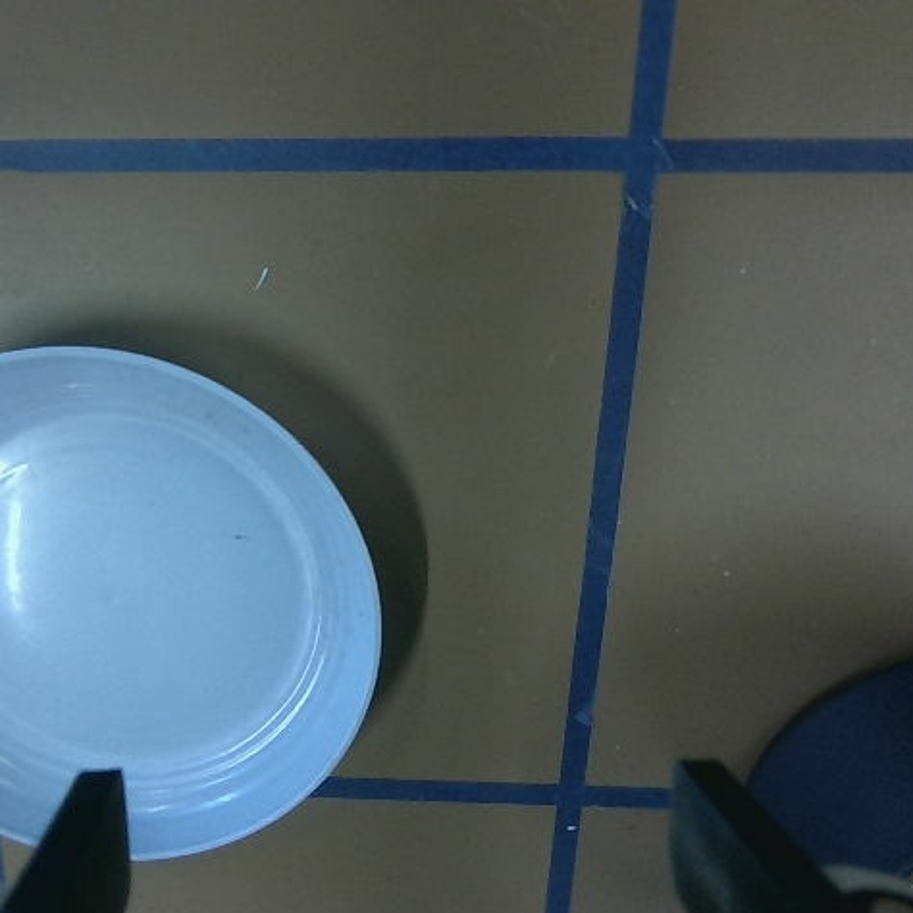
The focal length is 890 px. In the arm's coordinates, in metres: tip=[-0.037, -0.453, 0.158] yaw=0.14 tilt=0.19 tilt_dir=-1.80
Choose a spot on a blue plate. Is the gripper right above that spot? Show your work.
Blue plate: pixel (93, 599)
Spot straight below the gripper: (392, 505)
Offset right in the image ≈ -0.111 m
Offset up in the image ≈ -0.037 m
Image right, in the arm's axes = (cos(yaw), sin(yaw)) = (cos(0.14), sin(0.14)) = (0.990, 0.140)
Image up, in the arm's axes = (-sin(yaw), cos(yaw)) = (-0.140, 0.990)
Move = offset right × image right + offset up × image up = -0.111 × (0.990, 0.140) + (-0.037) × (-0.140, 0.990) = (-0.105, -0.052) m
Goal = tip + move = (-0.037, -0.453) + (-0.105, -0.052) = (-0.142, -0.505) m
Length of the move = √((-0.105)² + (-0.052)²) = 0.117 m
Lined up (within 0.02 m)? 0.117 ≥ 0.02, so no
